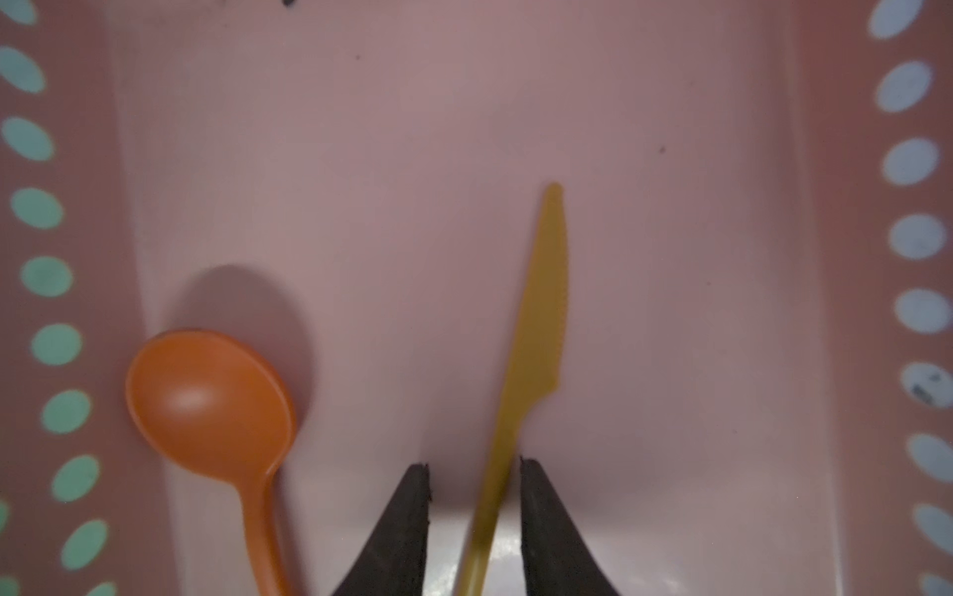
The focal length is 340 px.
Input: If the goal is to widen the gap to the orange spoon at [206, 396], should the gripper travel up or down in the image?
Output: Down
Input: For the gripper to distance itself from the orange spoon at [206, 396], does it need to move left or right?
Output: Right
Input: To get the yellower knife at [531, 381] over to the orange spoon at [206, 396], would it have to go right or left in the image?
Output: Left
